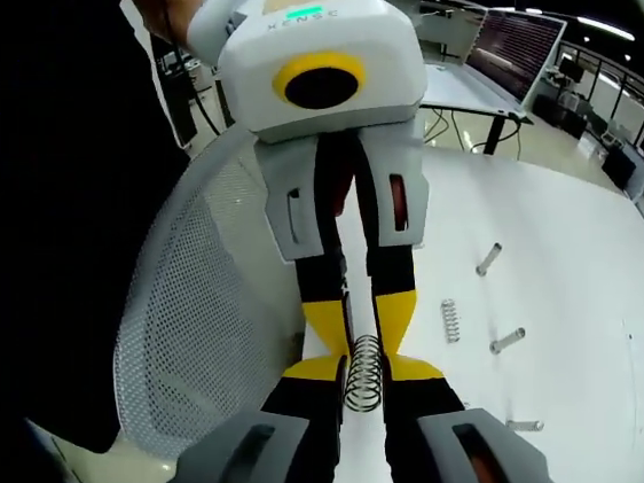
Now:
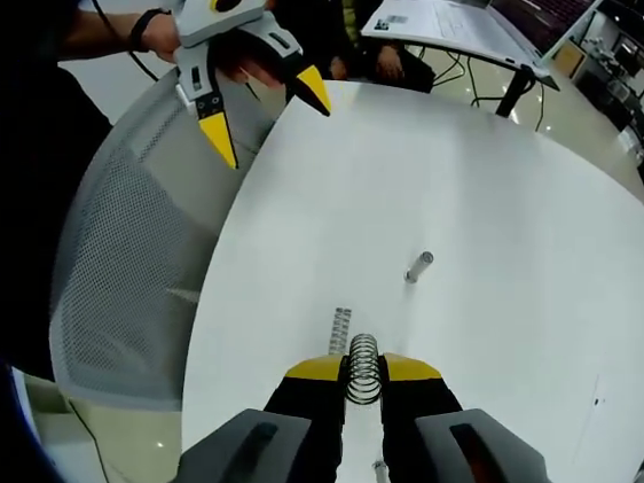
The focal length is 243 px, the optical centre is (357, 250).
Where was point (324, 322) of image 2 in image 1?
[435, 316]
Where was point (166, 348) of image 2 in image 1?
[266, 385]
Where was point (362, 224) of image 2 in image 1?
[435, 243]
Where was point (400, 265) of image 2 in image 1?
[470, 265]
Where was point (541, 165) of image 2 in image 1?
[531, 185]
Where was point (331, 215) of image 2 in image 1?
hidden
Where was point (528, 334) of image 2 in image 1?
[564, 295]
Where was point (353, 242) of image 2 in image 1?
[434, 256]
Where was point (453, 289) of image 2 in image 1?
[508, 275]
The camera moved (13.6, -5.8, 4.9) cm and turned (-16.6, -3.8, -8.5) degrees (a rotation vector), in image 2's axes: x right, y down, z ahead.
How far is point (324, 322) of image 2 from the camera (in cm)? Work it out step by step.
Same point in image 1: (435, 316)
Lens distortion: small
Corrected for the turn = (435, 316) rotated by (16.6, 3.8, 8.5) degrees = (444, 257)
Shift in x = 444 - 324 = 120 px
Pixels from centre = 444 - 357 = 87 px
Depth = (focal length * move right - pixels from centre * move ahead) / shift = (243 * 13.6 - 87 * 4.9) / 120 = (3304.8 - 426.3) / 120 = 2878.5 / 120 = 24.0 cm
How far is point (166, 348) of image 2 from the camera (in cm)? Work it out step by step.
Same point in image 1: (266, 385)
Lens distortion: too large to triangulate
Depth by eye ~ 21.2 cm
